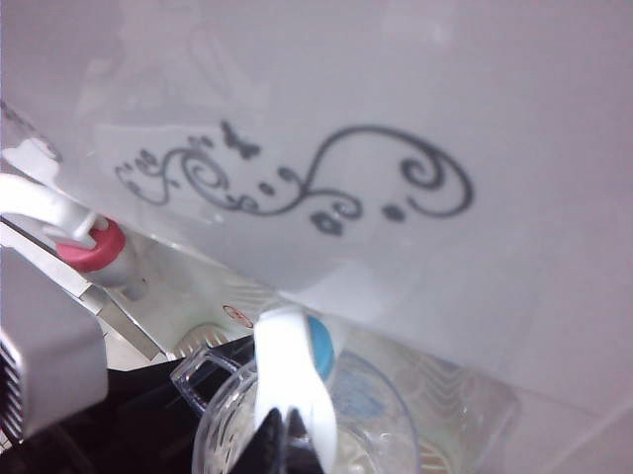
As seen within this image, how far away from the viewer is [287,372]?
11.0 centimetres

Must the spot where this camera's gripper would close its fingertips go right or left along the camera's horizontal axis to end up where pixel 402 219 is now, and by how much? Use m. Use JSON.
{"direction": "right", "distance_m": 0.021}

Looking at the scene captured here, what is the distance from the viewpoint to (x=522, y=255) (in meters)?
0.061

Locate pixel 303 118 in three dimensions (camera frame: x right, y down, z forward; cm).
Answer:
(-0.3, -1.6, 6.3)

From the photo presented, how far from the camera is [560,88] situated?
4.3 centimetres

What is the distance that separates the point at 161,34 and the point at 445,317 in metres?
0.066

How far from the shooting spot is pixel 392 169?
2.42 inches

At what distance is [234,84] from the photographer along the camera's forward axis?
6.5 cm

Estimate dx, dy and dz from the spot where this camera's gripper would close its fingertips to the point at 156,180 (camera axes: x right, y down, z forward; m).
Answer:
(-0.028, -0.050, 0.005)

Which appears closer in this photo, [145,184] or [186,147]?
[186,147]

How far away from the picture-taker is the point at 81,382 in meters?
0.119

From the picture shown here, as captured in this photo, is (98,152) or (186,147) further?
(98,152)

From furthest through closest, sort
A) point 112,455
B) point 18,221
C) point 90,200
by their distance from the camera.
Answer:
point 18,221, point 112,455, point 90,200

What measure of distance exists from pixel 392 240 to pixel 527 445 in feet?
0.250

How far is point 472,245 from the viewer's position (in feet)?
0.213

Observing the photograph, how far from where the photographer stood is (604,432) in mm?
88

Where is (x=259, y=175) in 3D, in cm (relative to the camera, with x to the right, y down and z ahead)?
(-1.1, -1.1, 7.9)

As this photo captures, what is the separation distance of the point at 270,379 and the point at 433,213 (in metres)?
0.066

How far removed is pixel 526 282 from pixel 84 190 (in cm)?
12.2

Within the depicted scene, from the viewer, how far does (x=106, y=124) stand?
0.094 meters

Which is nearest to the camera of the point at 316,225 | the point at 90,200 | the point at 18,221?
the point at 316,225

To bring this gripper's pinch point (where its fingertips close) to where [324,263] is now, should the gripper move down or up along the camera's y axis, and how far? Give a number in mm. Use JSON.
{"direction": "up", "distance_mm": 32}

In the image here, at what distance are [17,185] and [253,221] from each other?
134mm

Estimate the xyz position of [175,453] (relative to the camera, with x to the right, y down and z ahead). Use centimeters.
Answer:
(-5.4, 8.1, 16.7)

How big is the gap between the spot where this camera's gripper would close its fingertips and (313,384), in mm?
14

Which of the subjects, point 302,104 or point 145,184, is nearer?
point 302,104

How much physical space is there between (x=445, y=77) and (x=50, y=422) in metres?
0.125
